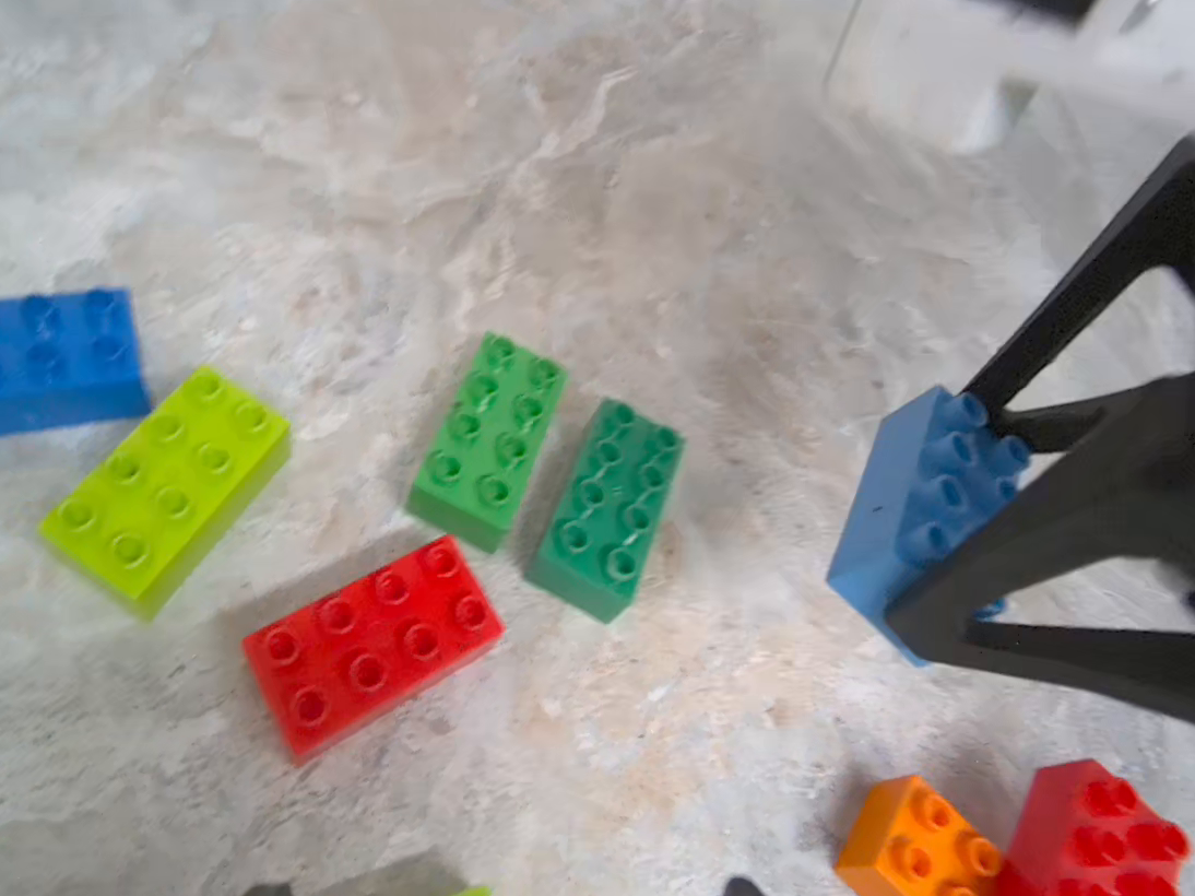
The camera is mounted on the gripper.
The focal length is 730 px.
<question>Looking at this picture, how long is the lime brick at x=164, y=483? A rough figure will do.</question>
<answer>Maybe 6 cm.</answer>
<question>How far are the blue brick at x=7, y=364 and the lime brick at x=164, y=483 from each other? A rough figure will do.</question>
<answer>Estimated: 5 cm.</answer>
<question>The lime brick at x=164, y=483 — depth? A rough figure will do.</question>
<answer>Looks like 20 cm.</answer>
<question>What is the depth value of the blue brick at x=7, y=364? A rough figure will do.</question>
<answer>20 cm from the camera.</answer>
